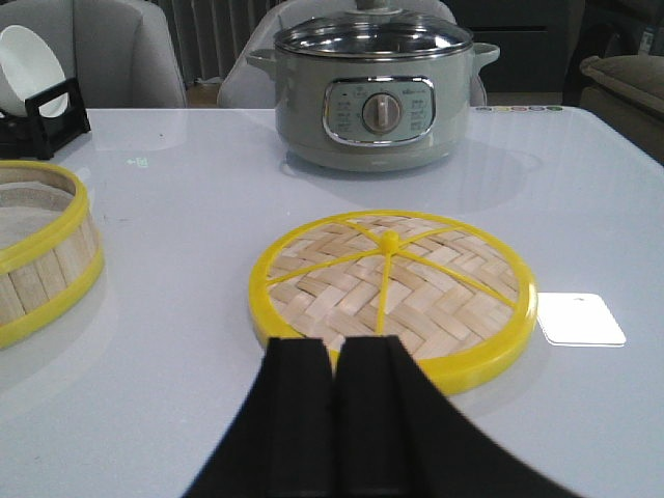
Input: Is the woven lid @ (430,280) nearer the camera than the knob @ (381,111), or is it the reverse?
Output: The woven lid
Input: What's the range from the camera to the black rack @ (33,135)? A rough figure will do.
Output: 66 centimeters
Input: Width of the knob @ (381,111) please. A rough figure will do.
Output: 4 centimeters
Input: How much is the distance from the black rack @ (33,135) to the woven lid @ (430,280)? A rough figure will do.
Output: 56 centimeters
